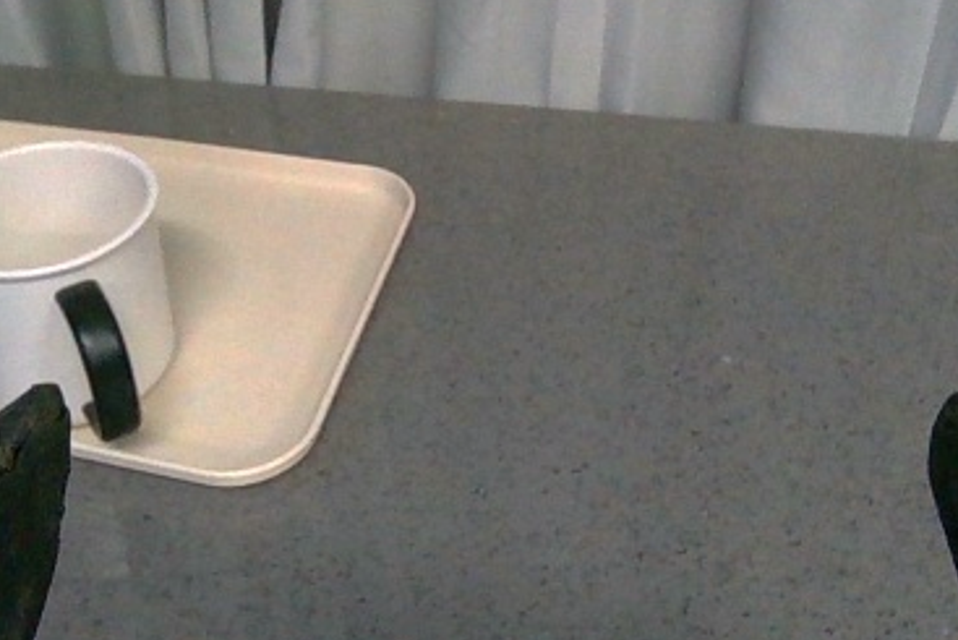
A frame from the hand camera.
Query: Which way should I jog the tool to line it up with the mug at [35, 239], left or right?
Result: Left, that's it.
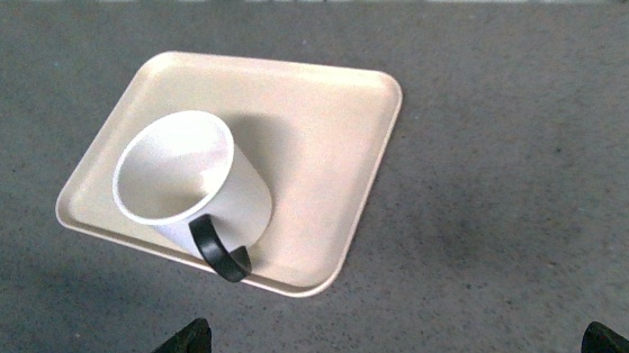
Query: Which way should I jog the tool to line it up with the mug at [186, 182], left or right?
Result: Left, that's it.
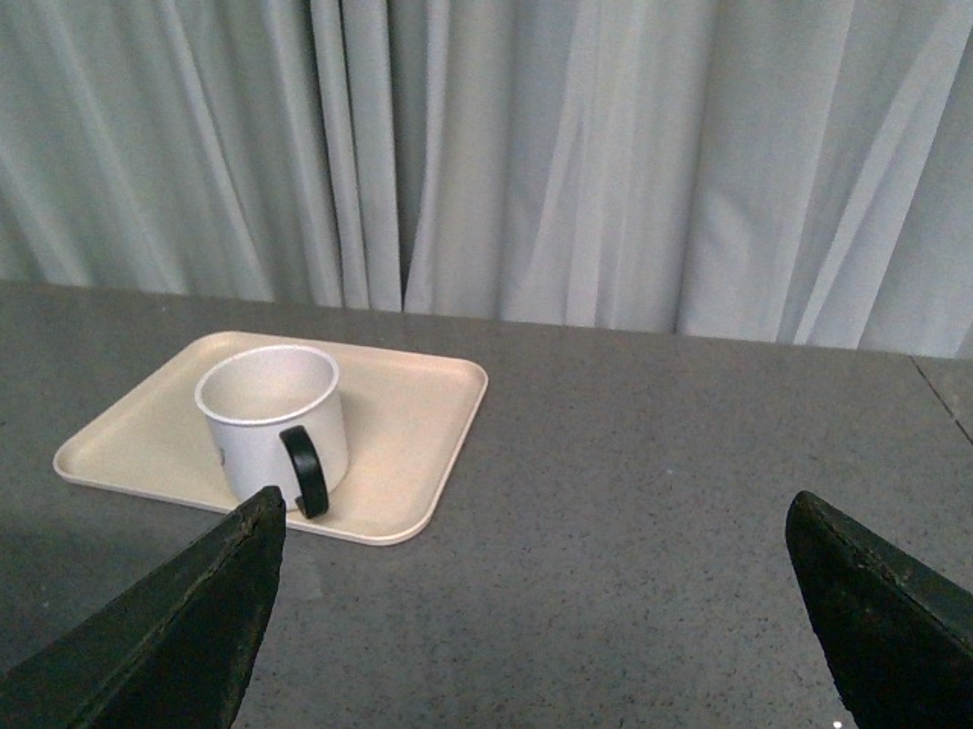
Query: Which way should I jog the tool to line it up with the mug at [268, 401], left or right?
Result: Left, that's it.
